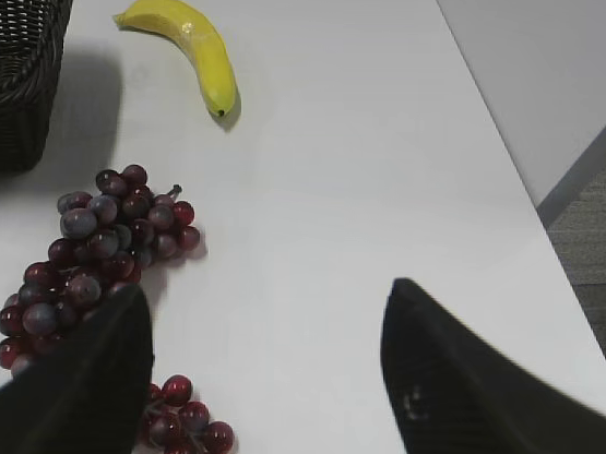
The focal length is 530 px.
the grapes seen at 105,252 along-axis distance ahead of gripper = 18.1 cm
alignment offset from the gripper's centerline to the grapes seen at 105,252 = Left: 9.4 cm and down: 7.7 cm
